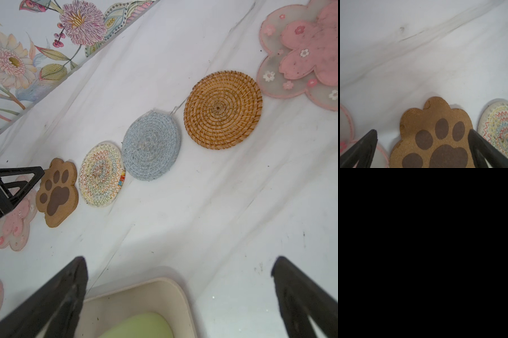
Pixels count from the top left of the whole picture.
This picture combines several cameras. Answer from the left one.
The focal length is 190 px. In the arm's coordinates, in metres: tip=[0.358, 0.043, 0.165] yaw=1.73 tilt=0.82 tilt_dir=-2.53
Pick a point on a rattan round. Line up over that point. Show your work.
Rattan round: at (223, 110)
Where the gripper would land: (229, 234)
Error right in the picture ~ 0.004 m
Error up in the picture ~ 0.150 m
Picture right, in the arm's axes = (cos(yaw), sin(yaw)) = (cos(1.73), sin(1.73)) = (-0.159, 0.987)
Picture up, in the arm's axes = (-sin(yaw), cos(yaw)) = (-0.987, -0.159)
Move = error right * picture right + error up * picture up = 0.004 * (-0.159, 0.987) + 0.150 * (-0.987, -0.159) = (-0.149, -0.020) m
New position = tip + move = (0.358, 0.043) + (-0.149, -0.020) = (0.209, 0.023) m
Length of the move = sqrt((-0.149)**2 + (-0.020)**2) = 0.150 m
Lined up before the move (within 0.02 m)? 0.150 >= 0.02, so no
